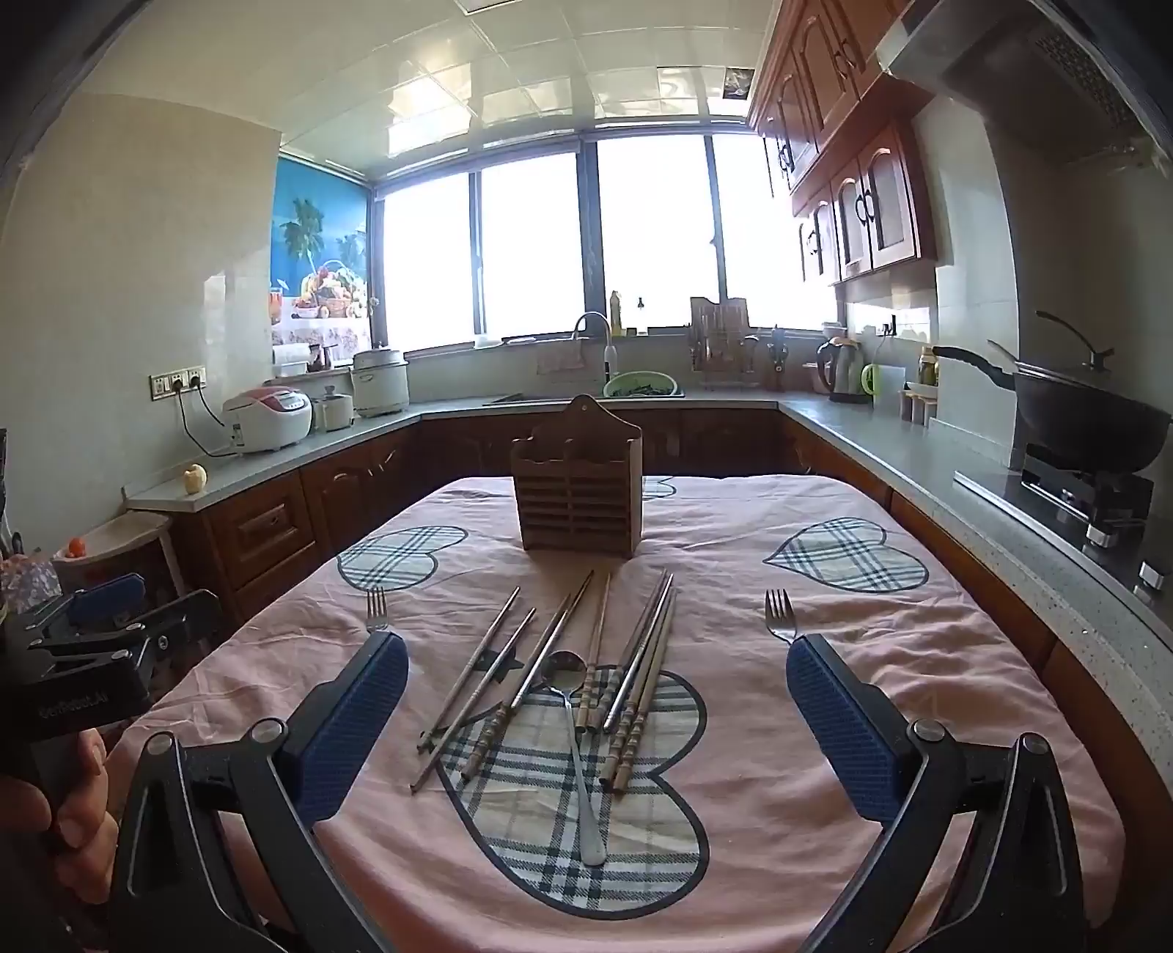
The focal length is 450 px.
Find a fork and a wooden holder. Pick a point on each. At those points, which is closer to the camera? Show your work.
Fork: at (779, 613), depth ≈ 36.1 cm
Wooden holder: at (580, 468), depth ≈ 48.0 cm
Comparison: 36.1 < 48.0
Closer: fork
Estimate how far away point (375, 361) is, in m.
1.642
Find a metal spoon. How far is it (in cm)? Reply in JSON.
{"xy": [564, 673], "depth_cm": 30.5}
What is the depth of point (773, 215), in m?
1.752
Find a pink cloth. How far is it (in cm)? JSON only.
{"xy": [784, 839], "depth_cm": 16.4}
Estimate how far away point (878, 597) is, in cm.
35.1
